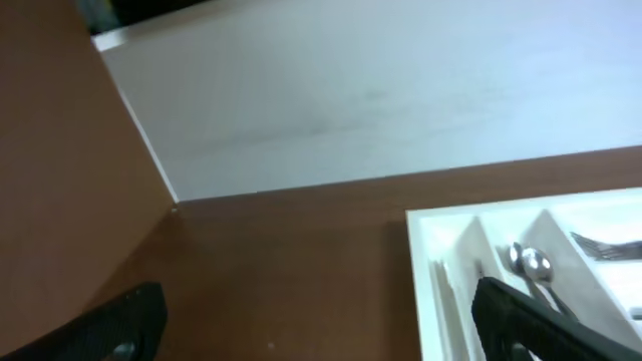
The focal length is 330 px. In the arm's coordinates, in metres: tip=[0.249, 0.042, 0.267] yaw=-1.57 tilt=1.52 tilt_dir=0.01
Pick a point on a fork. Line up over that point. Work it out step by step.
Fork: at (603, 251)
Going straight down, the gripper lands: below the image
Offset right in the image ≈ 0.282 m
Offset up in the image ≈ 0.227 m
Image right, in the arm's axes = (cos(yaw), sin(yaw)) = (cos(-1.57), sin(-1.57)) = (0.001, -1.000)
Image up, in the arm's axes = (-sin(yaw), cos(yaw)) = (1.000, 0.001)
Move = offset right × image right + offset up × image up = 0.282 × (0.001, -1.000) + 0.227 × (1.000, 0.001) = (0.227, -0.282) m
New position = tip + move = (0.249, 0.042) + (0.227, -0.282) = (0.476, -0.240) m
Length of the move = √(0.227² + (-0.282)²) = 0.362 m
Already lined up (within 0.02 m)? 0.362 ≥ 0.02, so no
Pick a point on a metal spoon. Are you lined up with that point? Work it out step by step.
Metal spoon: at (538, 267)
Going straight down, the gripper lands: below the image
Offset right in the image ≈ 0.205 m
Offset up in the image ≈ 0.222 m
Image right, in the arm's axes = (cos(yaw), sin(yaw)) = (cos(-1.57), sin(-1.57)) = (0.001, -1.000)
Image up, in the arm's axes = (-sin(yaw), cos(yaw)) = (1.000, 0.001)
Move = offset right × image right + offset up × image up = 0.205 × (0.001, -1.000) + 0.222 × (1.000, 0.001) = (0.222, -0.205) m
New position = tip + move = (0.249, 0.042) + (0.222, -0.205) = (0.471, -0.163) m
Length of the move = √(0.222² + (-0.205)²) = 0.302 m
Lined up (within 0.02 m)? 0.302 ≥ 0.02, so no
